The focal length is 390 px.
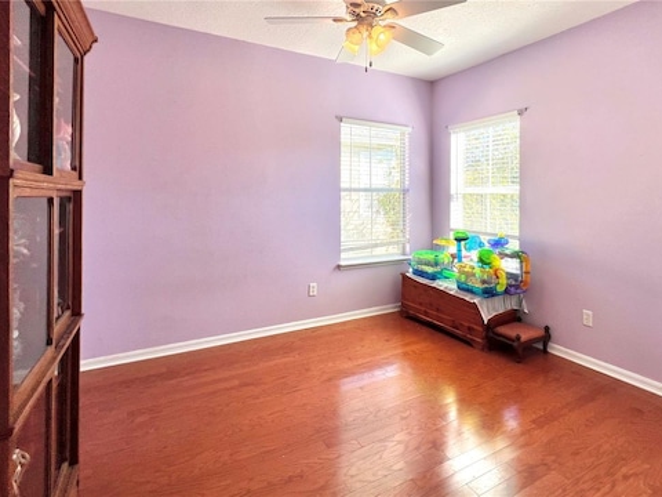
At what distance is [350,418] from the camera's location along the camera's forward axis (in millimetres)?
2237

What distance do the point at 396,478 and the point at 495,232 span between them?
2609 millimetres

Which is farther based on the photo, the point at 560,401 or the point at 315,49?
the point at 315,49

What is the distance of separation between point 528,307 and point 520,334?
0.45 metres

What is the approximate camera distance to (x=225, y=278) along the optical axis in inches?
139

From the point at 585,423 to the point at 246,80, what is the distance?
3.49 m

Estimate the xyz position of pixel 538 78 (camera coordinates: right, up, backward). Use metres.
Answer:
(1.72, 1.41, -3.09)

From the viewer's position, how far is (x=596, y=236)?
2718mm

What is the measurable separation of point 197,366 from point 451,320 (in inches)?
83.1

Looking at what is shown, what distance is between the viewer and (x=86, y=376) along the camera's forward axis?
9.67ft

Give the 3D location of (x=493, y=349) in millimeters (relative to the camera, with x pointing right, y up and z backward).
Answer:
(1346, -839, -3137)

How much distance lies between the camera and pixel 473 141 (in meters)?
3.87

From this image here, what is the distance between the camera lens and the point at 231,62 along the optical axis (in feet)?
11.1

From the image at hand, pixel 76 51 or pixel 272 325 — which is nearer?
pixel 76 51

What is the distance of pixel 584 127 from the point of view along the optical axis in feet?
9.05

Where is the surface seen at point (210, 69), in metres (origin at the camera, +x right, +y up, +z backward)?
(-0.96, 1.45, -3.33)

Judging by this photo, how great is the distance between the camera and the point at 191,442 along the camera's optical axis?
210cm

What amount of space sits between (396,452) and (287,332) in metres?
2.00

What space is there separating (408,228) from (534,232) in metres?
1.43

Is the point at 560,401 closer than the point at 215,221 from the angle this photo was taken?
Yes

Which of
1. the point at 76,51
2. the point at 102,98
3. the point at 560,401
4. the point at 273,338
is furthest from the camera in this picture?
the point at 273,338

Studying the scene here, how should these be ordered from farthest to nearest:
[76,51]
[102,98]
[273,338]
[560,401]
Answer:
1. [273,338]
2. [102,98]
3. [560,401]
4. [76,51]

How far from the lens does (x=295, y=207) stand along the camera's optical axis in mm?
3743
